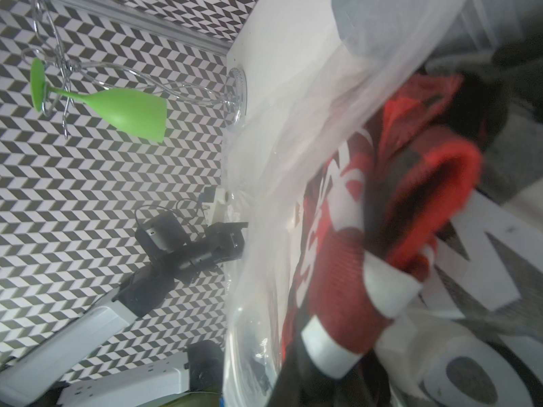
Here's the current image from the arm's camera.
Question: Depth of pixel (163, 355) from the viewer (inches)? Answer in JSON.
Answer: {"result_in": 29.4}

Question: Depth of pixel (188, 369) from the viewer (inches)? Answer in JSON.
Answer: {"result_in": 19.0}

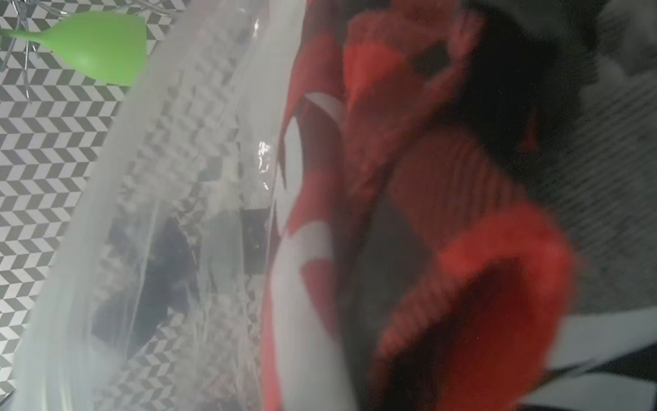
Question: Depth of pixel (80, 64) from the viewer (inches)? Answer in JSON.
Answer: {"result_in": 17.1}

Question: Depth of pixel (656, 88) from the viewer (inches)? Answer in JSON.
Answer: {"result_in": 2.6}

